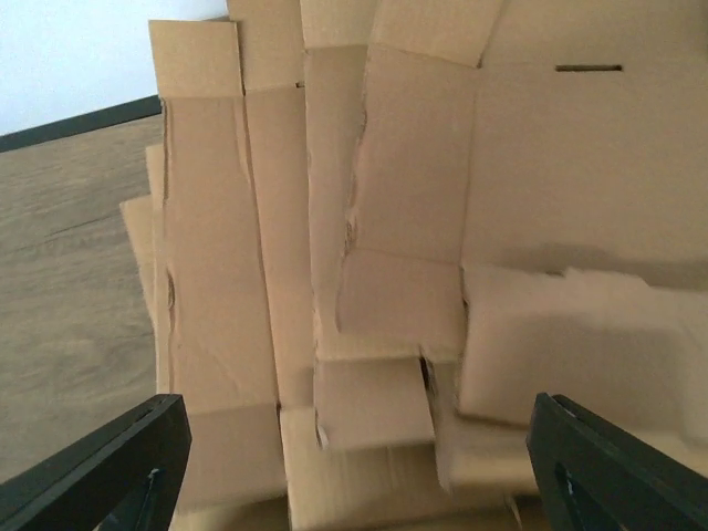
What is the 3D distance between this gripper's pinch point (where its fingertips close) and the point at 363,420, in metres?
0.08

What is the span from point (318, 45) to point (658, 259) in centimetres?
19.7

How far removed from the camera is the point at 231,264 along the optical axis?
220 mm

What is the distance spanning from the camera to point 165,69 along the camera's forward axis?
24.0cm

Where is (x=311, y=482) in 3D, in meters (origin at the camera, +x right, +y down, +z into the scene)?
(-0.016, 0.086, 0.170)

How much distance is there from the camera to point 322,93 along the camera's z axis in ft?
0.75

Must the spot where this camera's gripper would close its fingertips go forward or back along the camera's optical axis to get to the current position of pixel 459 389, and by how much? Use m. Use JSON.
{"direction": "forward", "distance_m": 0.073}

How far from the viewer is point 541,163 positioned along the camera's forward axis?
0.20 meters

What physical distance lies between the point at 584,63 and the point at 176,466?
24.6cm

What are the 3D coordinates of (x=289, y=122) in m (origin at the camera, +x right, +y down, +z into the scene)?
(-0.035, -0.081, 0.244)

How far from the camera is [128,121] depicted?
1.144 feet

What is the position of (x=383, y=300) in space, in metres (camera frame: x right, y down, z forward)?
(0.014, 0.015, 0.188)

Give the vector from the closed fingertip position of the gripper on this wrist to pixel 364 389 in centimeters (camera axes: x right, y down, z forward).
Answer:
(0.4, 1.6, 8.1)

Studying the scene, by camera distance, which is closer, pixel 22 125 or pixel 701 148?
pixel 701 148

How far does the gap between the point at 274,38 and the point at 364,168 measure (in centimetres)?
10.7

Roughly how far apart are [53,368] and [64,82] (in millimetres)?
226

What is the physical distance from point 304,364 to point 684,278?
165 mm

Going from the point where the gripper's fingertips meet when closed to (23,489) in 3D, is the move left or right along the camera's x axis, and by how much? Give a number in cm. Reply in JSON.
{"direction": "left", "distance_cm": 4.6}

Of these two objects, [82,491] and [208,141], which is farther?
[208,141]

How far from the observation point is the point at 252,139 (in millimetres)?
245

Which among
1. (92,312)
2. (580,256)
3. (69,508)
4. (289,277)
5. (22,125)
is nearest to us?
(69,508)

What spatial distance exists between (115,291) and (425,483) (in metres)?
0.24

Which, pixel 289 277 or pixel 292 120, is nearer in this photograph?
pixel 289 277

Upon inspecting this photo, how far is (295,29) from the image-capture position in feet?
0.81

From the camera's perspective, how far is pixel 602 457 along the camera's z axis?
0.07 m

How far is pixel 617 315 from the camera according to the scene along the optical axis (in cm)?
16.0

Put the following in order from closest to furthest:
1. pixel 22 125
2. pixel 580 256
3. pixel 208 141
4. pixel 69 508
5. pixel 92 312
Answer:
pixel 69 508 → pixel 580 256 → pixel 208 141 → pixel 92 312 → pixel 22 125
